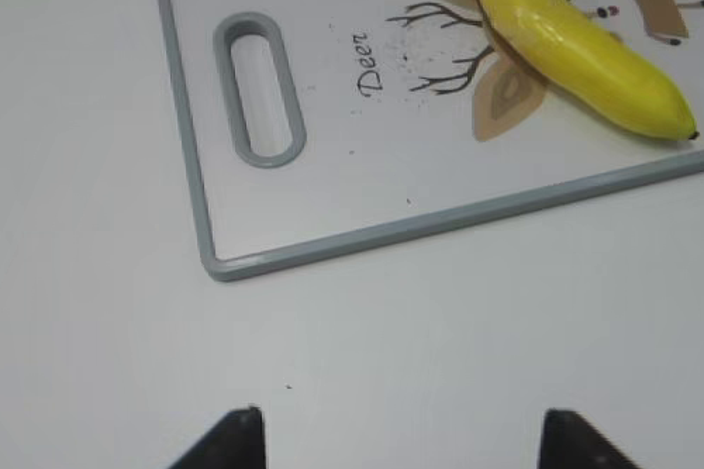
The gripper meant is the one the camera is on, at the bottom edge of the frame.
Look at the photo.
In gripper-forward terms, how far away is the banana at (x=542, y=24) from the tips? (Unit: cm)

30.2 cm

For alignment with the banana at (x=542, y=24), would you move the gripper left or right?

right

